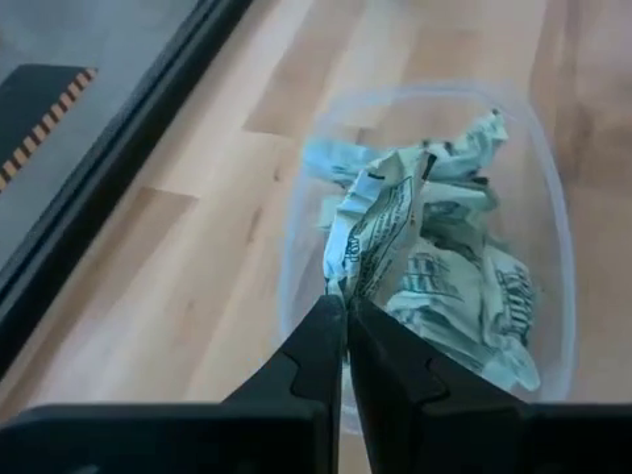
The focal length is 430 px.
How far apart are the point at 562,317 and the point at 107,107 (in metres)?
1.90

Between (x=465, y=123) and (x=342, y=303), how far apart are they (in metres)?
0.17

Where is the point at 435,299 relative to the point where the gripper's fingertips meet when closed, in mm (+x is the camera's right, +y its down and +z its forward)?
(31, 0, 31)

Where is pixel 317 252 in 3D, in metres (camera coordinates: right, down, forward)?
(0.001, 0.007, 0.210)

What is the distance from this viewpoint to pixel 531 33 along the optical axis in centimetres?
26.5

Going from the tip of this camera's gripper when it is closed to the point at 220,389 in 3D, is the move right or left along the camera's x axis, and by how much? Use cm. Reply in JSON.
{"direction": "left", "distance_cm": 4.9}

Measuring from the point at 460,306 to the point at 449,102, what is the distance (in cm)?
14.8

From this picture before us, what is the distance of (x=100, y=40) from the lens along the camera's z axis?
2.01 meters

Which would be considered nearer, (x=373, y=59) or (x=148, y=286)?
(x=148, y=286)

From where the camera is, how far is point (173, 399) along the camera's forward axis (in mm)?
185

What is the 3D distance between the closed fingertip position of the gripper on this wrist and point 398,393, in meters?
0.04

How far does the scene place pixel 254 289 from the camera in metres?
0.21

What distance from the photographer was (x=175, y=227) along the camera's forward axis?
235mm

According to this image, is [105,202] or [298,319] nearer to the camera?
[298,319]

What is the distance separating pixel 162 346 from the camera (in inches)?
7.82

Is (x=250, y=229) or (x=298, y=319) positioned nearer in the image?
(x=298, y=319)

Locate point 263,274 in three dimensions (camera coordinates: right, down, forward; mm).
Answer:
(-26, 18, 210)

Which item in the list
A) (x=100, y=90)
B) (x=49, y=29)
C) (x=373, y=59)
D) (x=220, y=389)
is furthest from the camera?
(x=49, y=29)

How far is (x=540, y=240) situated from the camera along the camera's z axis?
19.3cm

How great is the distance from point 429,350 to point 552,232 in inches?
5.85

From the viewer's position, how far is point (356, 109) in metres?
0.26

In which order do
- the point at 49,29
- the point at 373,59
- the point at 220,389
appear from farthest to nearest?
the point at 49,29 → the point at 373,59 → the point at 220,389

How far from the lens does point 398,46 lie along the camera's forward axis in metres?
0.28

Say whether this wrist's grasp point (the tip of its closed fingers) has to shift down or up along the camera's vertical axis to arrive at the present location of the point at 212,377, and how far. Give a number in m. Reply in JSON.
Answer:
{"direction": "down", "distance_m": 0.042}

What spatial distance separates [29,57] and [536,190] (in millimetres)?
2515

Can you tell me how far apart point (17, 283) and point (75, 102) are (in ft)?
6.20

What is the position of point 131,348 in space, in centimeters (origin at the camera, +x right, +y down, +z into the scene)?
(-8.9, 5.3, 20.1)
